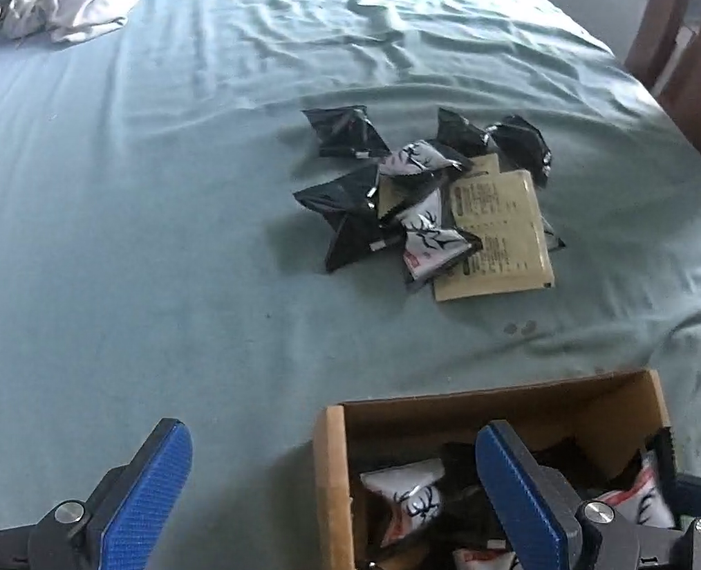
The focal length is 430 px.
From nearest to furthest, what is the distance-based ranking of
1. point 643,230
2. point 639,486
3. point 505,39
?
point 639,486 → point 643,230 → point 505,39

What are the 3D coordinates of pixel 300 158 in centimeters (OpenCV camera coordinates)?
(-3.8, -9.7, 31.8)

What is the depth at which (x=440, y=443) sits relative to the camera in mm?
219

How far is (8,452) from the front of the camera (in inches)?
7.16

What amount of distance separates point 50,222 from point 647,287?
480mm

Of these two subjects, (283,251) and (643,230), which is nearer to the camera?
(283,251)

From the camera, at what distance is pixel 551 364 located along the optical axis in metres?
0.25

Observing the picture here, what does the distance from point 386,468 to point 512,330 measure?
0.416ft

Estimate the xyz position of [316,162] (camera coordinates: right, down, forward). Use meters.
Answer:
(-0.026, -0.094, 0.318)

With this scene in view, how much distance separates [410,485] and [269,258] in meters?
0.16

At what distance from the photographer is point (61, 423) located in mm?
199

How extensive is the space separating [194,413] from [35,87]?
1.476 feet

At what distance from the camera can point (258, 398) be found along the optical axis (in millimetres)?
224

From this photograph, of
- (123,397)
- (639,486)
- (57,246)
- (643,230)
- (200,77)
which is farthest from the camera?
(200,77)

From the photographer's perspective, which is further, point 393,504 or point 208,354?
point 208,354

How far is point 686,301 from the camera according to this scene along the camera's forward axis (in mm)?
289

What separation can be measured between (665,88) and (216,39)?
0.69m

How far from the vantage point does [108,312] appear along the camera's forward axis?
0.782 ft

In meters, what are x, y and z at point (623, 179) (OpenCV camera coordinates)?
(0.274, -0.109, 0.358)

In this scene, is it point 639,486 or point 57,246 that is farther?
point 57,246

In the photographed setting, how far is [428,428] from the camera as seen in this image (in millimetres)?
208

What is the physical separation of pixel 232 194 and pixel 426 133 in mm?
173

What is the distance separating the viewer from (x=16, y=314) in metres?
0.23
